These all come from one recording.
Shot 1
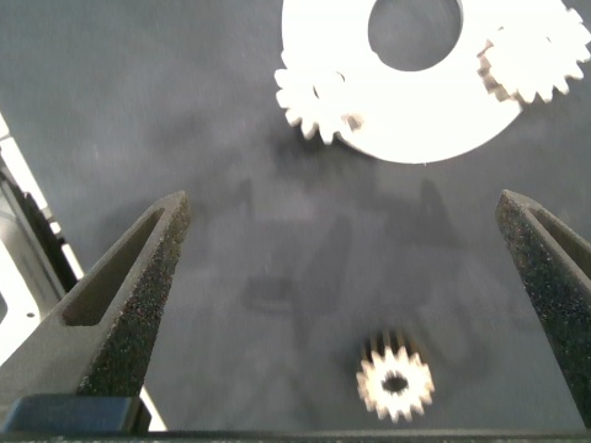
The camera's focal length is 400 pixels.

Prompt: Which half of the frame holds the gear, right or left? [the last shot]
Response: right

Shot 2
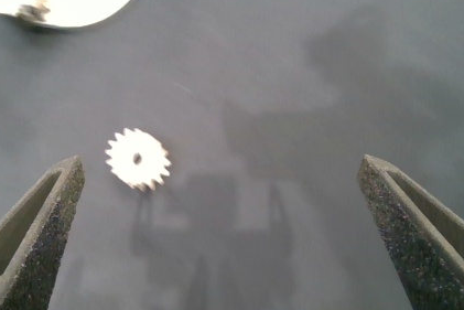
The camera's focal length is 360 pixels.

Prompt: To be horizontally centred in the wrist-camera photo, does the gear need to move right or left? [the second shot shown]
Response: right

